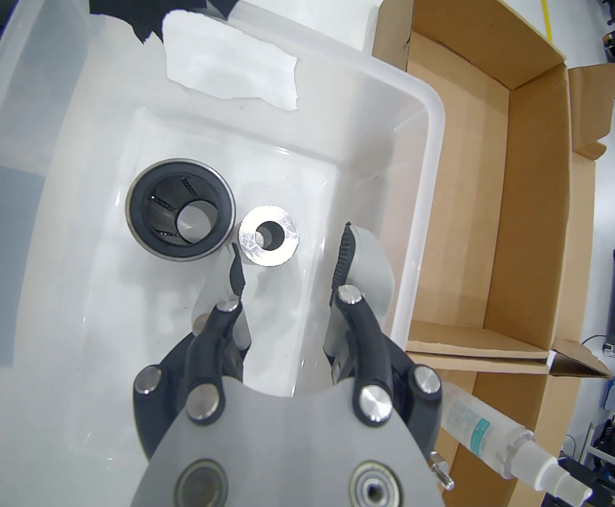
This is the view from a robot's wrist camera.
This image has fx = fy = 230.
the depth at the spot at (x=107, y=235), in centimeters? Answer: 16.5
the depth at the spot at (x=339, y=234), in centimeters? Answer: 20.1
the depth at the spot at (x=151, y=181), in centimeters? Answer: 11.1
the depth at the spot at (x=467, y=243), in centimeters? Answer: 25.1
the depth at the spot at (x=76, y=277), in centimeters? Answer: 15.9
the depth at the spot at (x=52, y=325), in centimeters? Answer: 15.4
